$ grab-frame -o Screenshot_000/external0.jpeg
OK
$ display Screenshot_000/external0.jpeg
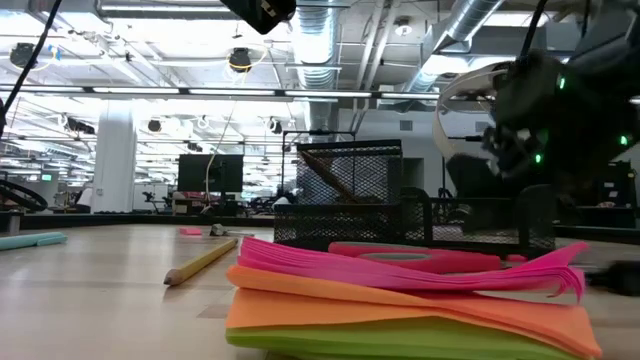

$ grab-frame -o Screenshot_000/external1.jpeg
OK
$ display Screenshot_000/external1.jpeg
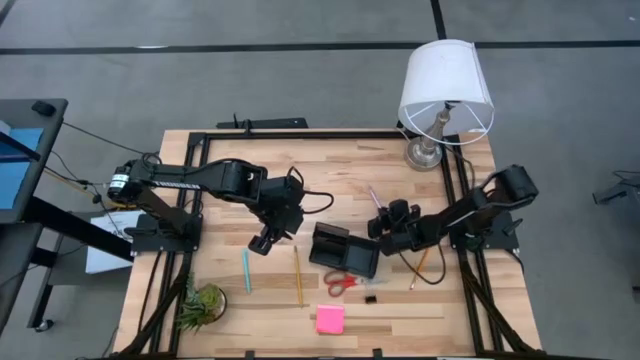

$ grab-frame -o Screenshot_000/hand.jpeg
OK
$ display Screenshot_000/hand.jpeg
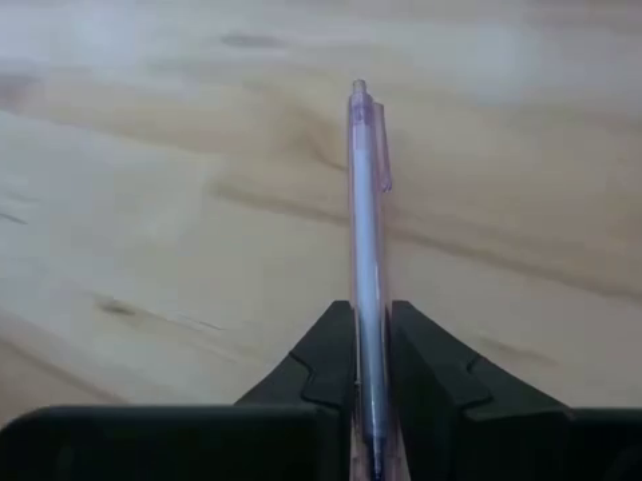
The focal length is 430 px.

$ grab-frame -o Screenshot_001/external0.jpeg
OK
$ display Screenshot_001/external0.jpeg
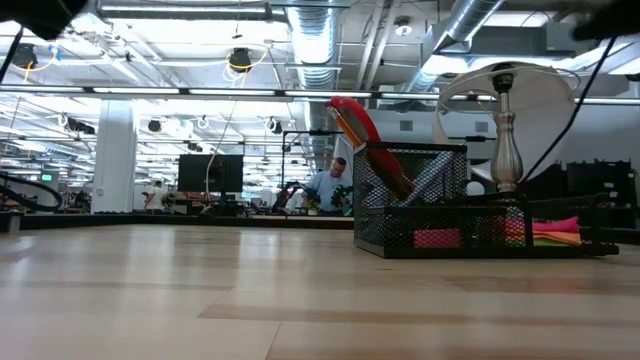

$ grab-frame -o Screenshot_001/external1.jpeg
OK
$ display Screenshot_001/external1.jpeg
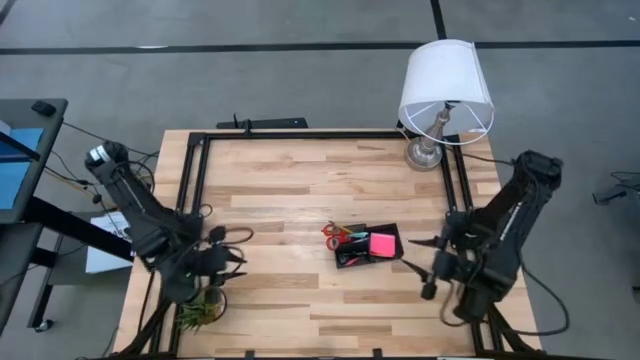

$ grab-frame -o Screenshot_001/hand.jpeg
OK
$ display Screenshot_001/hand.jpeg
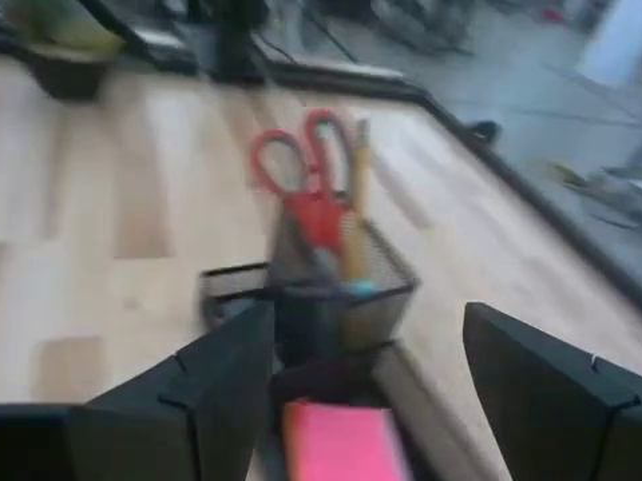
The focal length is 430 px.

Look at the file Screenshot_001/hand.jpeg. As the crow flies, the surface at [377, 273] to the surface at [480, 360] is 20 centimetres.
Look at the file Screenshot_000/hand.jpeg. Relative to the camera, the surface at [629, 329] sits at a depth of 11 centimetres.
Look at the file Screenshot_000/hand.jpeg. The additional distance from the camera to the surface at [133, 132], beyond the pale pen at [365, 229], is 8 centimetres.
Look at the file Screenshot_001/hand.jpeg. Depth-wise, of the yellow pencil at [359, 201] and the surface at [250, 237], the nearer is the yellow pencil at [359, 201].
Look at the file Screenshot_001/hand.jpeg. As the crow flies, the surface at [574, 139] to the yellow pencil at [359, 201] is 388 centimetres.
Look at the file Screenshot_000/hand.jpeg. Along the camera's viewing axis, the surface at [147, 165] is 19 centimetres out.
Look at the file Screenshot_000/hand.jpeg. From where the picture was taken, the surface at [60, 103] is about 23 centimetres away.
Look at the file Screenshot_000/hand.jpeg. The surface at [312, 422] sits 4 centimetres from the camera.
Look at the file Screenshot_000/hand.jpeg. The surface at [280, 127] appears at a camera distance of 18 centimetres.
